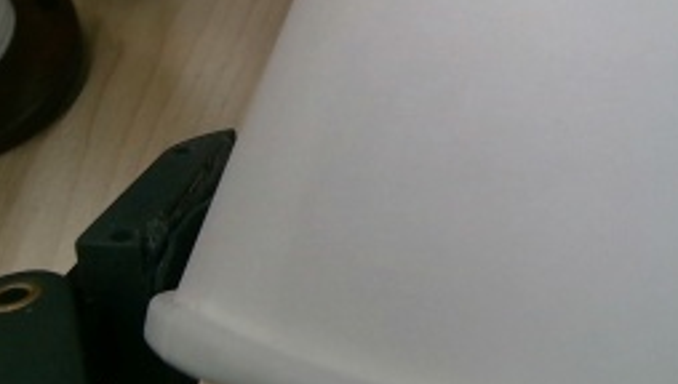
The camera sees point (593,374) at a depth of 0.05 m.
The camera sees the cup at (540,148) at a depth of 0.05 m.
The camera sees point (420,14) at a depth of 0.06 m.
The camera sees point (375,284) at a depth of 0.05 m.
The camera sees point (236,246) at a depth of 0.06 m.
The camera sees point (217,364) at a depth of 0.06 m.
